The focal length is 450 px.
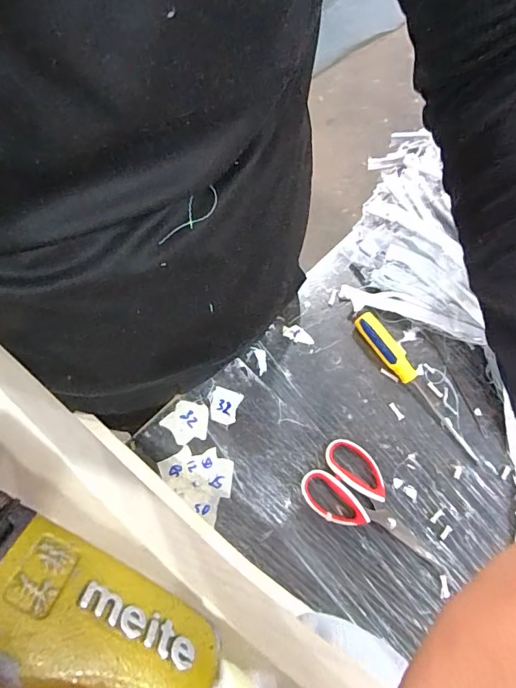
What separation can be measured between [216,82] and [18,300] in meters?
0.17

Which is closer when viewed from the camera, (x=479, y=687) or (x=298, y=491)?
(x=479, y=687)

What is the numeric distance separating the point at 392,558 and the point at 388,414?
184mm

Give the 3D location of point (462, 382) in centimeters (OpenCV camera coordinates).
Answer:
(29.1, 5.4, 63.9)

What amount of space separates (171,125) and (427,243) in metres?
0.46

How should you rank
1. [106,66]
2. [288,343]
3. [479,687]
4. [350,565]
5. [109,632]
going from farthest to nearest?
[288,343]
[350,565]
[106,66]
[109,632]
[479,687]

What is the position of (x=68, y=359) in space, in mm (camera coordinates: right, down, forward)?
(-137, 11, 327)

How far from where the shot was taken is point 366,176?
5.843ft

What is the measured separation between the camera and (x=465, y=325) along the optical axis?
61.4 centimetres

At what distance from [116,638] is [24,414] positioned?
110mm

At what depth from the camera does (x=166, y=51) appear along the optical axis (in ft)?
0.58

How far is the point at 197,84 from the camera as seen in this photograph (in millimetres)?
201

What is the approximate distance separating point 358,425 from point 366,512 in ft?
0.37

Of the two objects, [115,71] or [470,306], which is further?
[470,306]

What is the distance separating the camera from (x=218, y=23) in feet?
0.59

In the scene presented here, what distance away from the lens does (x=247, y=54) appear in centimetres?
19.9

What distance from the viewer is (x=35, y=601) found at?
0.413 ft

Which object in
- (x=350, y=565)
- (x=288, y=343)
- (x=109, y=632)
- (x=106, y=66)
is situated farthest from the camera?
(x=288, y=343)

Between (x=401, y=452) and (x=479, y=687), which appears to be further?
(x=401, y=452)

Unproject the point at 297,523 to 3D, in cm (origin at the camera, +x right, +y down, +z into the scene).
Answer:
(5.1, 23.2, 58.2)

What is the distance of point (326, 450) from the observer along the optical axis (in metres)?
0.61

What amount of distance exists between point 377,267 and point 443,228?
0.331 feet

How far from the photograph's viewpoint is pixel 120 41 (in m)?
0.17
